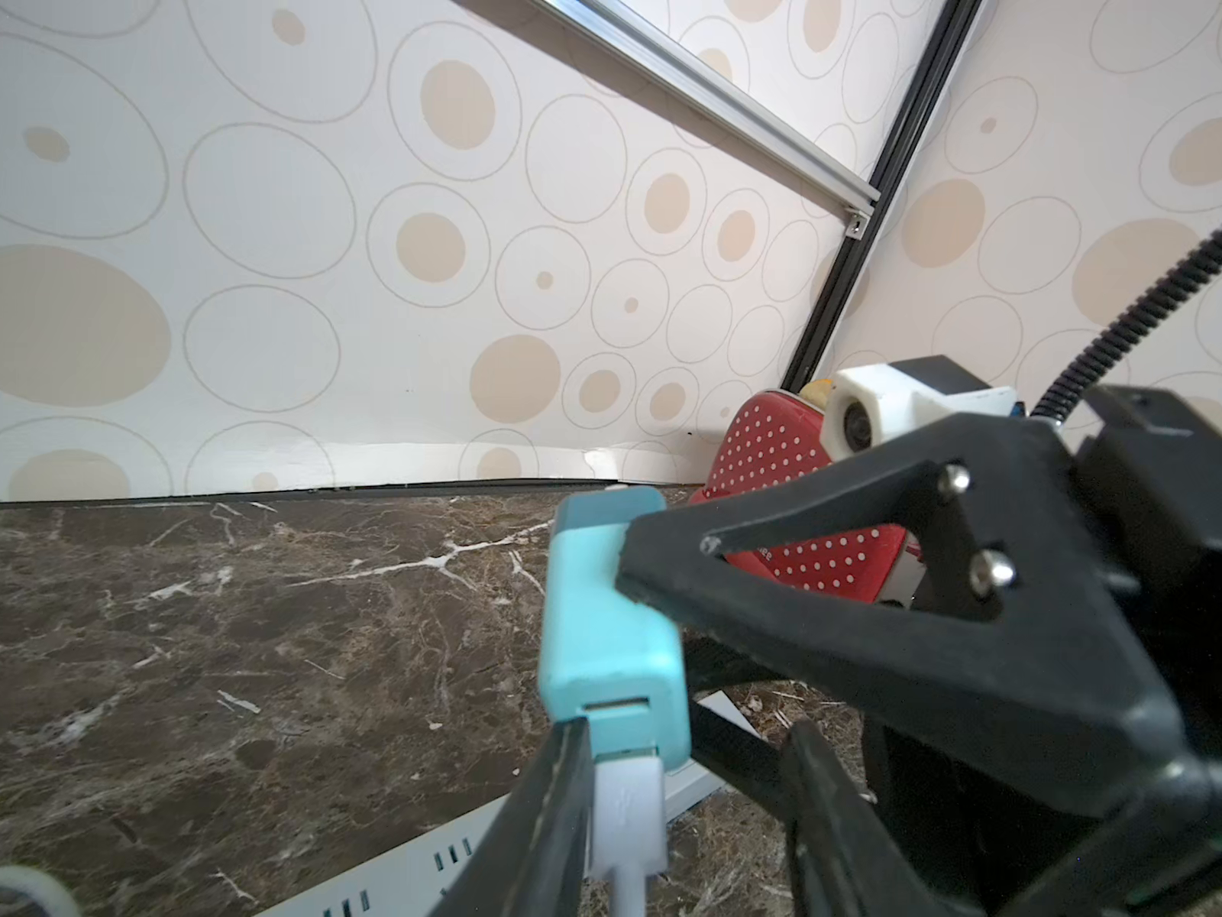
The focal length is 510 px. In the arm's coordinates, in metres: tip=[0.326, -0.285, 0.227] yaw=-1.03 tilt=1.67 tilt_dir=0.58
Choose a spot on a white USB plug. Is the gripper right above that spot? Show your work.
White USB plug: pixel (628, 817)
Where the gripper would land: (681, 748)
Error right in the picture ≈ -0.007 m
Error up in the picture ≈ -0.008 m
Picture right, in the arm's axes = (cos(yaw), sin(yaw)) = (cos(-1.03), sin(-1.03)) = (0.515, -0.857)
Picture up, in the arm's axes = (-sin(yaw), cos(yaw)) = (0.857, 0.515)
Move = error right * picture right + error up * picture up = -0.007 * (0.515, -0.857) + (-0.008) * (0.857, 0.515) = (-0.010, 0.002) m
Goal = tip + move = (0.326, -0.285) + (-0.010, 0.002) = (0.316, -0.283) m
Distance to move = sqrt((-0.010)^2 + 0.002^2) = 0.010 m
Lined up (within 0.02 m)? 0.010 < 0.02, so yes
